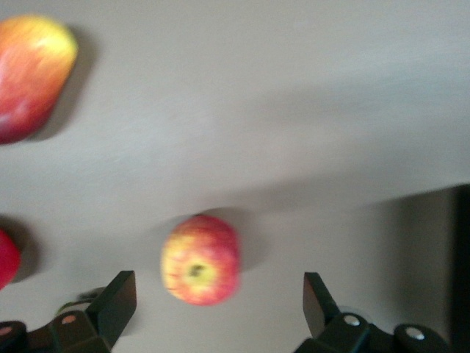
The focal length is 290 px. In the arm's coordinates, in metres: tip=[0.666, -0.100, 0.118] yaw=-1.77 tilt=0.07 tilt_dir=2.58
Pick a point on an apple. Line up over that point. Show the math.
Apple: pixel (200, 253)
Spot straight below the gripper: (226, 242)
Gap right in the image ≈ -0.020 m
Gap up in the image ≈ -0.005 m
Image right, in the arm's axes = (cos(yaw), sin(yaw)) = (cos(-1.77), sin(-1.77)) = (-0.198, -0.980)
Image up, in the arm's axes = (-sin(yaw), cos(yaw)) = (0.980, -0.198)
Move = gap right × image right + gap up × image up = -0.020 × (-0.198, -0.980) + (-0.005) × (0.980, -0.198) = (-0.001, 0.021) m
Goal = tip + move = (0.666, -0.100) + (-0.001, 0.021) = (0.665, -0.079) m
Length of the move = √((-0.001)² + 0.021²) = 0.021 m
Lined up to begin with (within 0.02 m)? 0.021 ≥ 0.02, so no
